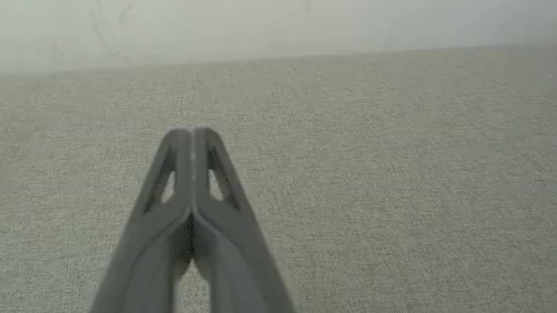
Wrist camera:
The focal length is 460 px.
Prompt: What's the depth to pixel (260,173)?
A. 5.6 inches
B. 12.2 inches
Response: B. 12.2 inches

Prompt: Camera-to-pixel (41,112) range?
A. 8.7 inches
B. 36.3 inches
C. 14.0 inches
D. 22.5 inches
Response: C. 14.0 inches

Prompt: Pixel (148,110) and pixel (406,39): which one is nearer to the camera?
A. pixel (406,39)
B. pixel (148,110)
Response: B. pixel (148,110)

Prompt: For this image, determine the depth of pixel (419,130).
A. 29.9 inches
B. 64.2 inches
C. 138.1 inches
D. 13.9 inches
Response: D. 13.9 inches

Prompt: Need depth of pixel (11,114) from the camera.
A. 8.6 inches
B. 22.2 inches
C. 13.9 inches
Response: C. 13.9 inches

Prompt: Need depth of pixel (537,90) from the camera.
A. 7.4 inches
B. 15.9 inches
Response: B. 15.9 inches

